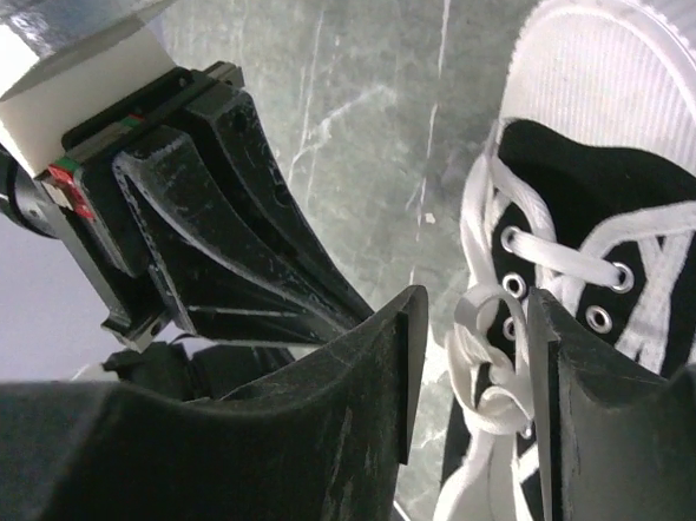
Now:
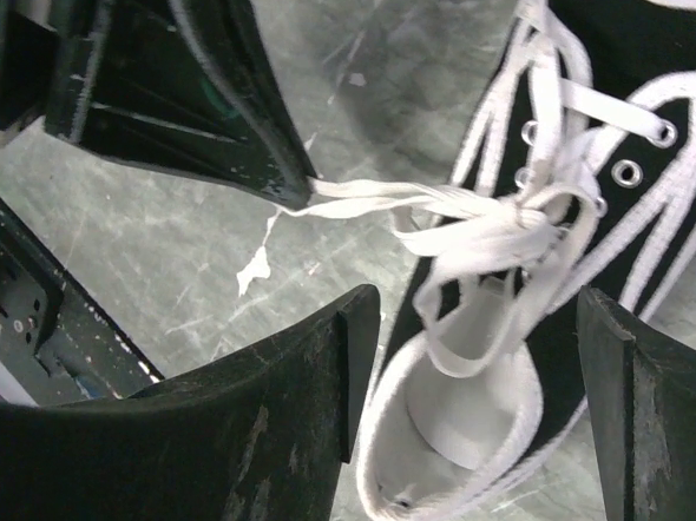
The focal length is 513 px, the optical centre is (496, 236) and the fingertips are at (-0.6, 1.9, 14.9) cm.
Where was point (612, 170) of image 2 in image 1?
[586, 316]
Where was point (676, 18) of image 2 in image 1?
[612, 155]
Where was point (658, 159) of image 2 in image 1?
[622, 304]
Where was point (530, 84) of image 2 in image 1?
[500, 240]
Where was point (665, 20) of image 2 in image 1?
[605, 158]
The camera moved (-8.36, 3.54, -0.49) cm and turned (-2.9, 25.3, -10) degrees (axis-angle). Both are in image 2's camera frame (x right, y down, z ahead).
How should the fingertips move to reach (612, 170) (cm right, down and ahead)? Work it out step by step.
Same point in image 1: (586, 316)
Lens distortion: small
Without the rotation = (586, 316) rotated by (2.9, -25.3, 10) degrees = (343, 285)
Shift in x = 343 - 612 = -269 px
Pixels from centre = 343 - 496 = -153 px
Depth = (focal length * move right - pixels from centre * move ahead) / shift = (513 * (-8.36) - (-153) * (-0.49)) / (-269) = (-4288.68 - 74.97) / (-269) = -4363.65 / (-269) = 16.2 cm
Right of the camera = (x - centre x) * depth / focal length = (612 - 496) * 16.2 / 513 = 3.7 cm
Down from the camera = (y - centre y) * depth / focal length = (170 - 236) * 16.2 / 513 = -2.1 cm
From the fingertips = (right, down, depth) - fingertips = (3.7, -2.1, 16.2) - (-0.6, 1.9, 14.9) = (4.3, -4.0, 1.3) cm
Between the fingers? no
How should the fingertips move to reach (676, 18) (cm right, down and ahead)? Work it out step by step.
Same point in image 1: (612, 155)
Lens distortion: small
Without the rotation = (612, 155) rotated by (2.9, -25.3, 10) degrees = (398, 130)
Shift in x = 398 - 676 = -278 px
Pixels from centre = 398 - 496 = -98 px
Depth = (focal length * move right - pixels from centre * move ahead) / shift = (513 * (-8.36) - (-98) * (-0.49)) / (-278) = (-4288.68 - 48.02) / (-278) = -4336.7 / (-278) = 15.6 cm
Right of the camera = (x - centre x) * depth / focal length = (676 - 496) * 15.6 / 513 = 5.5 cm
Down from the camera = (y - centre y) * depth / focal length = (18 - 236) * 15.6 / 513 = -6.6 cm
From the fingertips = (right, down, depth) - fingertips = (5.5, -6.6, 15.6) - (-0.6, 1.9, 14.9) = (6.1, -8.5, 0.7) cm
Between the fingers? no
